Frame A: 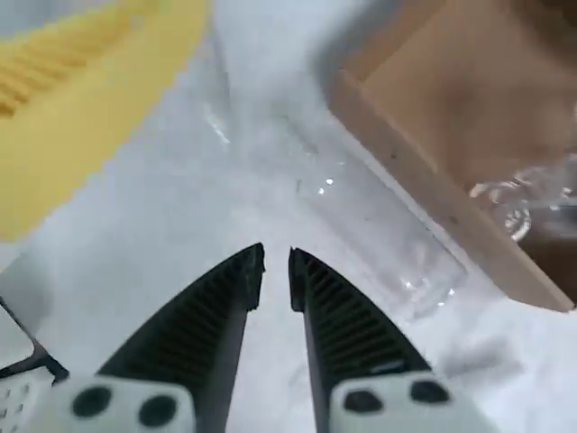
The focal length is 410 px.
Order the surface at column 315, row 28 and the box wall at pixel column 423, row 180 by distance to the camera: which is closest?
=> The box wall at pixel column 423, row 180, by the look of it.
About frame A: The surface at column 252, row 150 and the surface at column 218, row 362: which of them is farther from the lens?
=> the surface at column 252, row 150
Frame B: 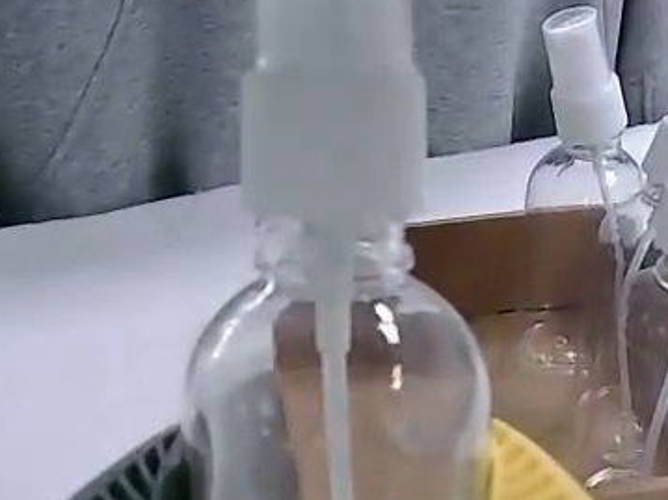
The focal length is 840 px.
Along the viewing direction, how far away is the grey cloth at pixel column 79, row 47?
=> 13.2 in or so.
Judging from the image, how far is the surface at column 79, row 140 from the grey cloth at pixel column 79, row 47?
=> It comes to 1.6 in.
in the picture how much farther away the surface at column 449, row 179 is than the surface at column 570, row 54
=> About 7.0 in further away.
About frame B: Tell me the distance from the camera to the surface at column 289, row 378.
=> Looks like 3.7 in.
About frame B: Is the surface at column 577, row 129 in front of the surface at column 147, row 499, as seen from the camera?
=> no
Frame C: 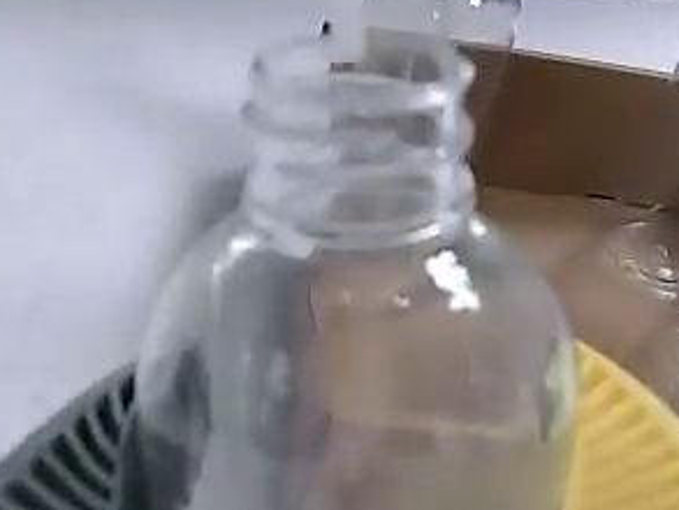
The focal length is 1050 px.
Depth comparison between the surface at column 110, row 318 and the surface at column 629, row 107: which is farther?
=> The surface at column 629, row 107 is the farther one.
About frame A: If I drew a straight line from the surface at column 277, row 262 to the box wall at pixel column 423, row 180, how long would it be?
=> ~3.8 in
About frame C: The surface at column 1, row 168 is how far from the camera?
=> Its depth is about 10.6 in.
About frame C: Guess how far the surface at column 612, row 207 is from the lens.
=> Estimated at 12.9 in.
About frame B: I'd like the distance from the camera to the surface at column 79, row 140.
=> Somewhere near 14.0 in.
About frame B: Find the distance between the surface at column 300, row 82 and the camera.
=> 3.3 in.
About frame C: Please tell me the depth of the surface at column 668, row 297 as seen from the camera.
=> It's 11.8 in away.
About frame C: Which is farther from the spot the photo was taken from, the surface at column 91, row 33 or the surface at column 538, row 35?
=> The surface at column 538, row 35 lies farther out.
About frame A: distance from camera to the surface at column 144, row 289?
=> It's 9.8 in away.
